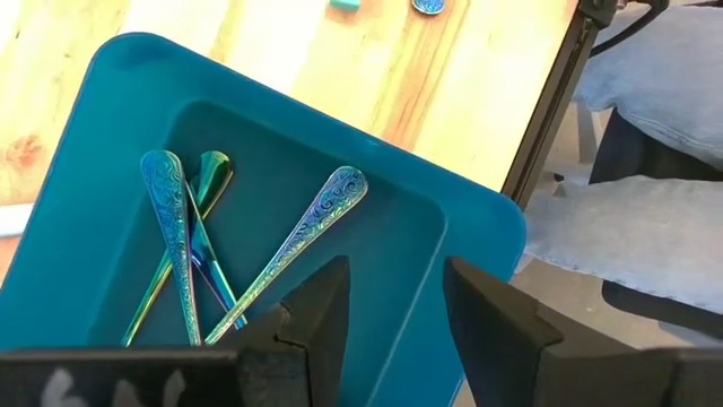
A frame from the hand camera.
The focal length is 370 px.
[INFO] sideways offset of the blue tray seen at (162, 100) from fingertips (centimetres): 10.9 left
[INFO] Image vertical correction to aim the fingers at the blue tray: up
[INFO] fingertip approach offset of the blue tray (centimetres): 8.8
